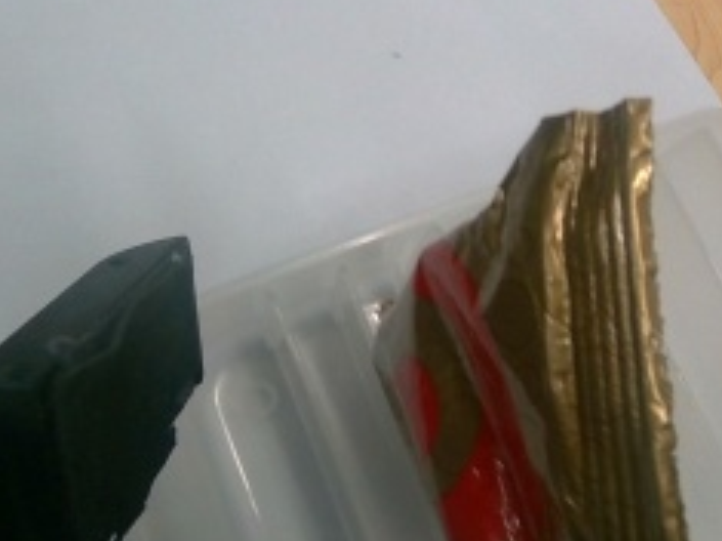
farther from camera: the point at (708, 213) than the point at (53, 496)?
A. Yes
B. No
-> A. Yes
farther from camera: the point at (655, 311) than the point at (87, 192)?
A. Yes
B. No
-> B. No
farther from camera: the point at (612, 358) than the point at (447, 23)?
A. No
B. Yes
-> A. No
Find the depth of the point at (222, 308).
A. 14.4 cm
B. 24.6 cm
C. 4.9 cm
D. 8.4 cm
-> B. 24.6 cm
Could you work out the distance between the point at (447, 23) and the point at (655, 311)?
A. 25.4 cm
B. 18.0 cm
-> A. 25.4 cm
